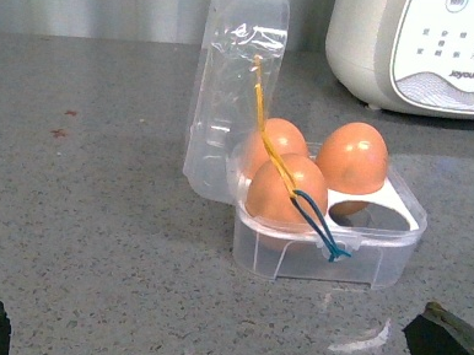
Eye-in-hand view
To grasp the appliance located at 445,20, the jaws have to slide right.
The appliance located at 445,20 lies ahead of the gripper tips, along the gripper axis, by 36.2 centimetres.
